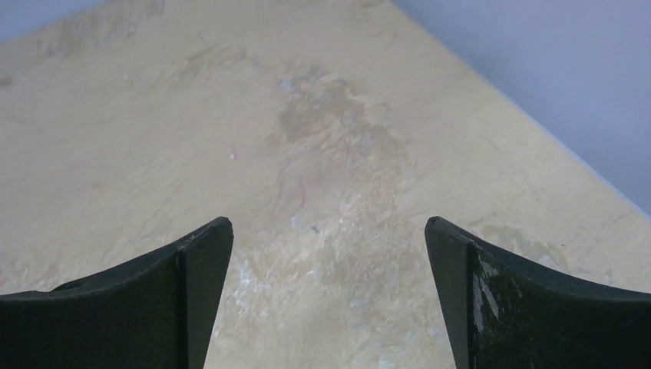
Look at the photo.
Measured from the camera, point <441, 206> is 256 mm away.
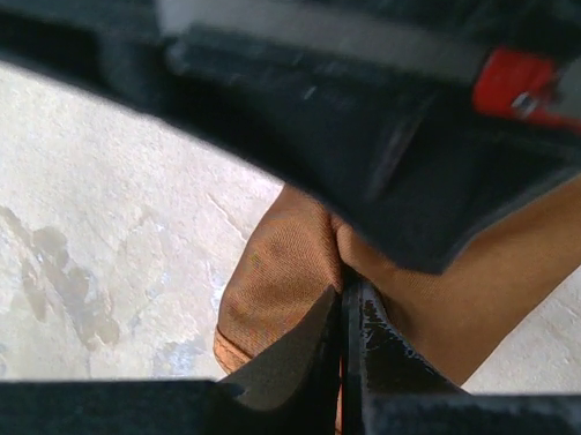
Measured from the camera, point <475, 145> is 78 mm away.
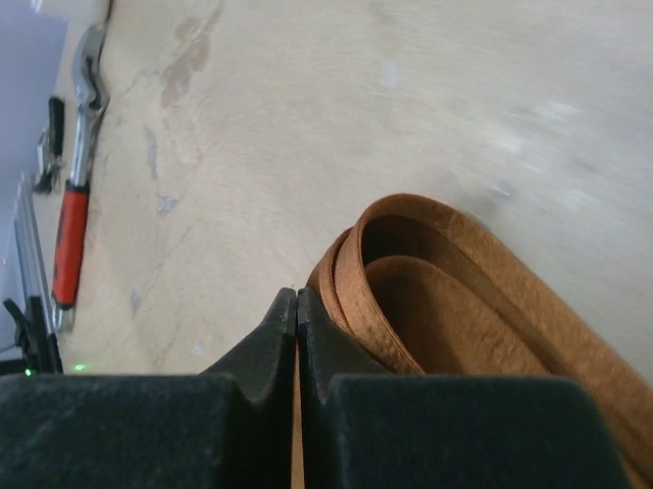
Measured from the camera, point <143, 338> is 263 mm away.
